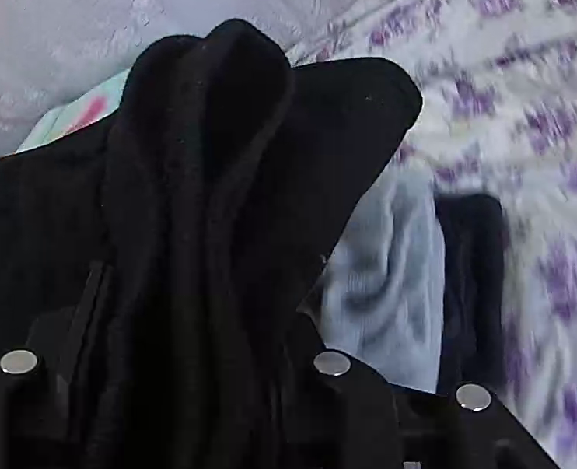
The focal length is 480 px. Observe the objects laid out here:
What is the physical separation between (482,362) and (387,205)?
0.423 ft

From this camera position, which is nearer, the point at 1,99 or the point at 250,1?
the point at 250,1

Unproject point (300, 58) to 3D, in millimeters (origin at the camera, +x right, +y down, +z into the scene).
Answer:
(18, -194, 512)

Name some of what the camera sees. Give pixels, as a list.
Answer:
- pants [196, 182]

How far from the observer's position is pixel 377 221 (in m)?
0.25

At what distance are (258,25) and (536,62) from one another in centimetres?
33.5

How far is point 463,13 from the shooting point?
14.25 inches

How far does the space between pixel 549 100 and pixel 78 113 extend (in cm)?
59.2

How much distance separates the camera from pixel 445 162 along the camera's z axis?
0.39 metres

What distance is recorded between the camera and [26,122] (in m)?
0.78

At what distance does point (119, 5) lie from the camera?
0.53 meters

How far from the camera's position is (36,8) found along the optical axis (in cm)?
55.1

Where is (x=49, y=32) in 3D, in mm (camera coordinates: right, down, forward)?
(-340, -289, 584)

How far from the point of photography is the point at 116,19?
550mm

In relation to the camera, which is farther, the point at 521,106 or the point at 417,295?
the point at 521,106

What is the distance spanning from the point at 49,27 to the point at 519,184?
2.060ft

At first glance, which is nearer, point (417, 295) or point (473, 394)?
point (473, 394)

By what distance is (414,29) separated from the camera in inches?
15.43
